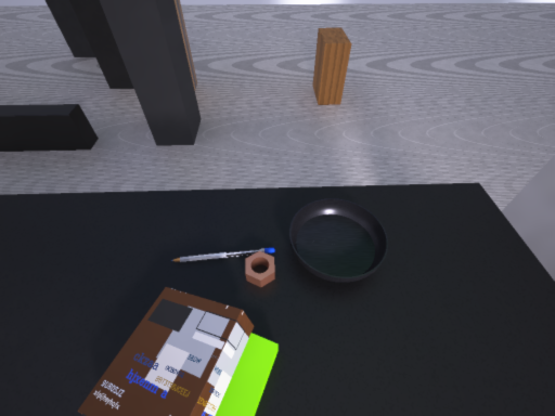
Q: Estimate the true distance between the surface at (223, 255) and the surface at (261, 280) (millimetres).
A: 73 millimeters
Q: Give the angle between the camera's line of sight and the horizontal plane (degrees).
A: 49 degrees
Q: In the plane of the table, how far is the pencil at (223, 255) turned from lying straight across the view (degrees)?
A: 7 degrees
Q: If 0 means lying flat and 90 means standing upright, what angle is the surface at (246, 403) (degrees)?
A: 0 degrees
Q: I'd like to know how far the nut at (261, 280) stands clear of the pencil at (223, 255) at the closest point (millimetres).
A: 6 millimeters
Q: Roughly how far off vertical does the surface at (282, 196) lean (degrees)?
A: 90 degrees
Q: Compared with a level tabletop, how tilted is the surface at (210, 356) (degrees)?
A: 15 degrees
